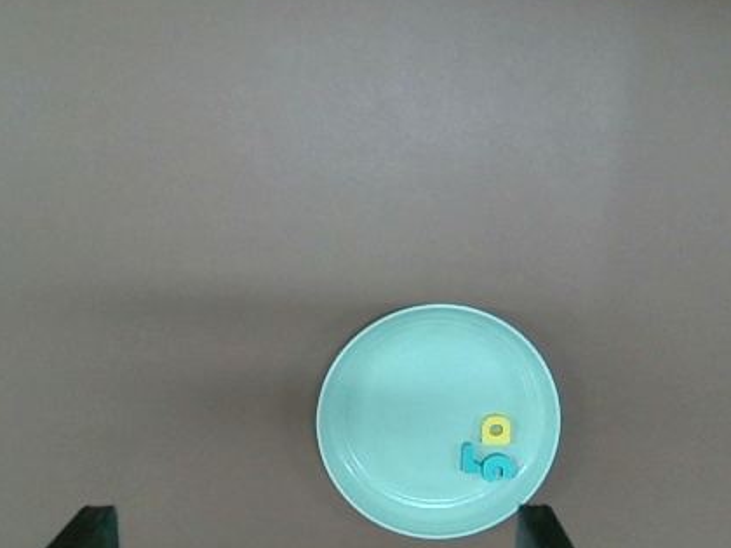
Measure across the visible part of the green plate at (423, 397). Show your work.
Actual span: about 19.6 cm
Edges: (354, 505), (522, 336)
Apparent span = sqrt((522 - 354)^2 + (505 - 336)^2) = 238 px
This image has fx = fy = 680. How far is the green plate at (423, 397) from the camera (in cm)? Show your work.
Distance = focal length * actual span / apparent span = 680 * 19.6 / 238 = 56.0 cm
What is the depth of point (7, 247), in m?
0.560
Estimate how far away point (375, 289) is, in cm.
56.0
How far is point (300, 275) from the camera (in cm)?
56.0
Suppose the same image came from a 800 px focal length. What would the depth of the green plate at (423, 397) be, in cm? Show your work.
Distance = focal length * actual span / apparent span = 800 * 19.6 / 238 = 65.9 cm
